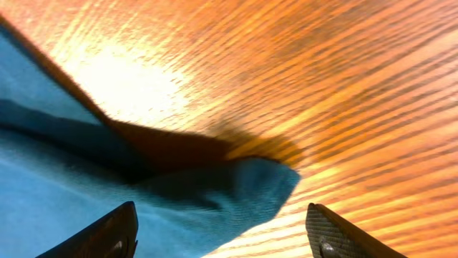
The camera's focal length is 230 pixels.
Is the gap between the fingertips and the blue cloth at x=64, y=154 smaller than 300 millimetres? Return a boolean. true
